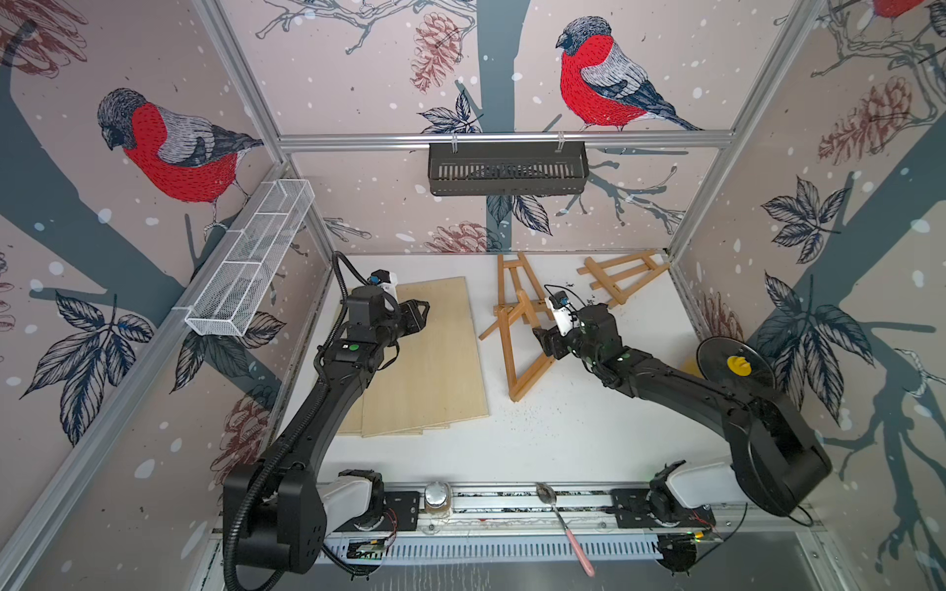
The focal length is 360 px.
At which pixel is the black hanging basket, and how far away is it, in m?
(473, 169), 1.077 m
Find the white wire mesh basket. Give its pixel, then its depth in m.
(228, 300), 0.720 m
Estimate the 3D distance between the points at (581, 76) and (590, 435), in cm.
84.9
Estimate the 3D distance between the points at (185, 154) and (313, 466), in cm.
65.5
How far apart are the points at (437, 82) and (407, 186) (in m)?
0.31
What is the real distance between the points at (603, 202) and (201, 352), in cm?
110.4
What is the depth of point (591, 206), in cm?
113.7
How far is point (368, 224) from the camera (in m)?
1.19
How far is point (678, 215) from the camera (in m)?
1.17
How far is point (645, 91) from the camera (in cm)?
88.1
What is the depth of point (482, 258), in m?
1.25
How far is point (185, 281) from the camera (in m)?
0.68
